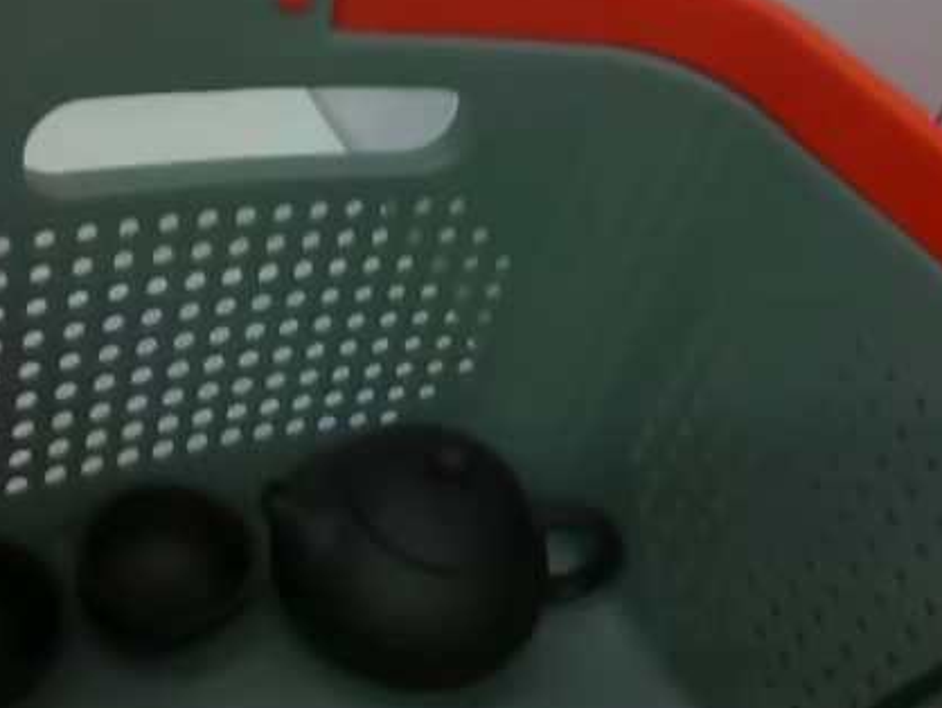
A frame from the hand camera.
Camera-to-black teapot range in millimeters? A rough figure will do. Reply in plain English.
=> From the lens, the black teapot is about 362 mm away.
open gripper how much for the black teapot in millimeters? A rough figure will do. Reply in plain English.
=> A grasp on the black teapot requires a jaw opening of about 72 mm.
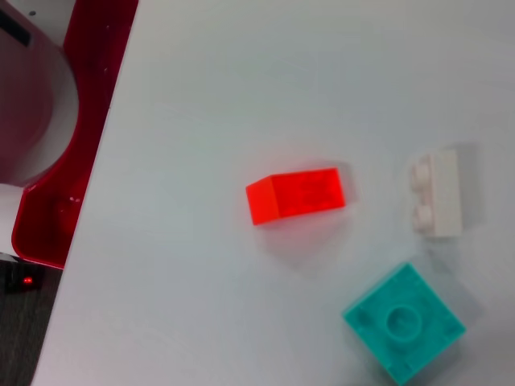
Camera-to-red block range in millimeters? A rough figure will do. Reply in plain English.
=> From the lens, the red block is about 177 mm away.
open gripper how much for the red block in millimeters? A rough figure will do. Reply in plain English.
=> A grasp on the red block requires a jaw opening of about 16 mm.
